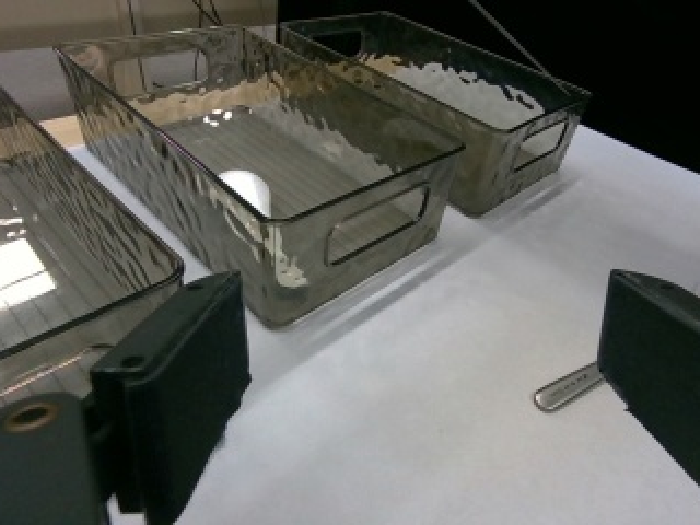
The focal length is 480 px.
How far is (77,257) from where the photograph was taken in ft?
0.964

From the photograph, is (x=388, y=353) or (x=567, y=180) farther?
(x=567, y=180)

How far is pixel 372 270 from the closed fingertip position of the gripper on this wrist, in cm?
19.2

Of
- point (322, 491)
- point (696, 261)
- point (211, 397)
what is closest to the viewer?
point (211, 397)

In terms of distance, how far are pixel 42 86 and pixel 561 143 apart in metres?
1.411

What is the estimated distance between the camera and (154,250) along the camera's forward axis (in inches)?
8.14

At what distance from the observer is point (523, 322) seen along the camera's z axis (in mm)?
292

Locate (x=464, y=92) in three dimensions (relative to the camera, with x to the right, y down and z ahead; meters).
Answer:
(0.124, -0.182, 0.501)

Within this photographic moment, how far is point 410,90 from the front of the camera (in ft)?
1.212

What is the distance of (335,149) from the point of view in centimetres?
39.8

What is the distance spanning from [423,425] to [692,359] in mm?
177

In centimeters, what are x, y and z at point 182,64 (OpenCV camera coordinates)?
(-14.2, -16.9, 41.6)

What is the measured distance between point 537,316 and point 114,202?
0.806 ft

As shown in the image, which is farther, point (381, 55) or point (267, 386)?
point (381, 55)

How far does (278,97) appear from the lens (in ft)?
1.410

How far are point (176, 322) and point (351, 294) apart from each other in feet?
0.727

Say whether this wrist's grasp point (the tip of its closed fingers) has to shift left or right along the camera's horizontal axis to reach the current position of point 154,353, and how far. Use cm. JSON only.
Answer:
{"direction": "left", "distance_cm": 4.5}

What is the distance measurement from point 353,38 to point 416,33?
2.76 inches

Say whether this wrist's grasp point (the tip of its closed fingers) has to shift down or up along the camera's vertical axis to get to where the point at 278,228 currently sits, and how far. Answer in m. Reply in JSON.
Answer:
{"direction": "up", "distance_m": 0.023}

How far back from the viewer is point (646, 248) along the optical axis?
0.365 metres

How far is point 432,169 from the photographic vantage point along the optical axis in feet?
0.920

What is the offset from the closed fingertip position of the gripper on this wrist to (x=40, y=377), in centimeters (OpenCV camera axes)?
(-12.3, 3.2, 5.7)

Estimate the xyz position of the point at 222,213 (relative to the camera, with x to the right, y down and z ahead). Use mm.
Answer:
(-66, -26, 252)

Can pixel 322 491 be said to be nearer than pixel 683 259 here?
Yes

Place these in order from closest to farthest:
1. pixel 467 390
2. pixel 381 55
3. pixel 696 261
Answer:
1. pixel 467 390
2. pixel 696 261
3. pixel 381 55

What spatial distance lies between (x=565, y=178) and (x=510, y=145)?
5.38 inches

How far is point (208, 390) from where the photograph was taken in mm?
79
